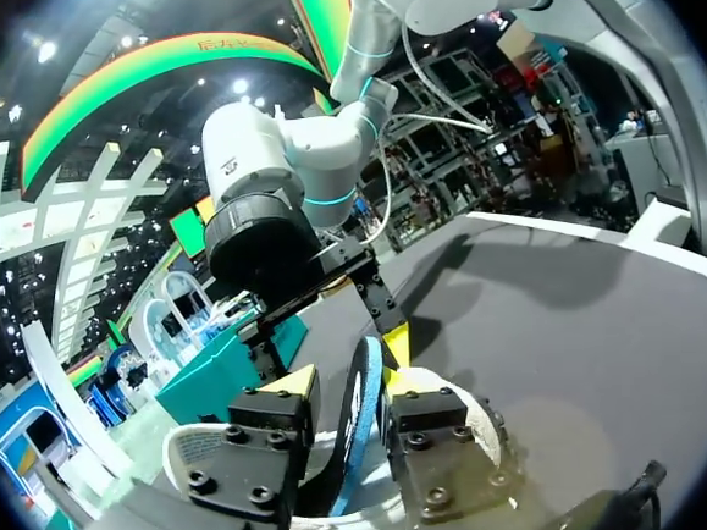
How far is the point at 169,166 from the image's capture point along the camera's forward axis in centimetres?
478.0

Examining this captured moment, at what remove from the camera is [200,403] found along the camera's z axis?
0.41 metres

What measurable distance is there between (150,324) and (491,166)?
7.52m

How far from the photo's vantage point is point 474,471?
0.04 metres

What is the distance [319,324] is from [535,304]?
1.915 ft

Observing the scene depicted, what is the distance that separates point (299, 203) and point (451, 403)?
0.23m

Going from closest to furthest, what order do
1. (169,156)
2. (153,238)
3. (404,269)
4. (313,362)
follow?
(313,362) < (404,269) < (169,156) < (153,238)

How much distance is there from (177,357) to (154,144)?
499.2 cm

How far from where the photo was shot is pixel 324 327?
2.195ft

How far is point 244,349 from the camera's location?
458 mm

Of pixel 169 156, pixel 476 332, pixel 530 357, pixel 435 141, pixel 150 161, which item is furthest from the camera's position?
pixel 169 156

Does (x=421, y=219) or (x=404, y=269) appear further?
(x=421, y=219)

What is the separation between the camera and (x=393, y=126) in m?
2.04

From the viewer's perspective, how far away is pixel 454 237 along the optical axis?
2.303 feet

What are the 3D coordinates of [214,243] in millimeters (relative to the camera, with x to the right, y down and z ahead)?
(-86, -14, 144)

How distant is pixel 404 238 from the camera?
242.6 cm

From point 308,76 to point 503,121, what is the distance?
14.765ft

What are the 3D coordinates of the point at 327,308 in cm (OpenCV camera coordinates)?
(-8.3, 13.9, 82.5)

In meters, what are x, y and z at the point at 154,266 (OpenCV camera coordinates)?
(-5.879, -0.007, 5.985)

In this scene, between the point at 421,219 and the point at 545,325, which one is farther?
the point at 421,219

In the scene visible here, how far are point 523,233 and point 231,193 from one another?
49.8 centimetres

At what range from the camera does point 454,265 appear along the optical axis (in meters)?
0.52

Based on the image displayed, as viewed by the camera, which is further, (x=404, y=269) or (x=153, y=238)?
(x=153, y=238)
